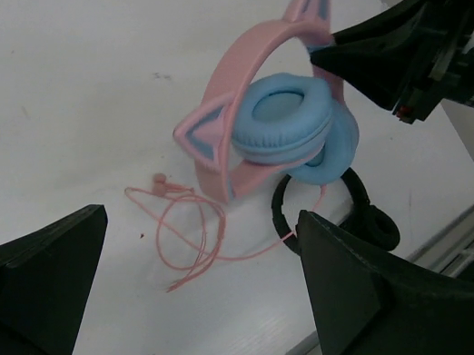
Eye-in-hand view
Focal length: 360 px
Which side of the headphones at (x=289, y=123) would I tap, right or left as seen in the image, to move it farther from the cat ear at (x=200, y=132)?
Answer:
Left
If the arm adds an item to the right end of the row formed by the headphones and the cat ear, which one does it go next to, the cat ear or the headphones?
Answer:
The headphones
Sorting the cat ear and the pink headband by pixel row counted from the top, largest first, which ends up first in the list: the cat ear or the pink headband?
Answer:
The cat ear
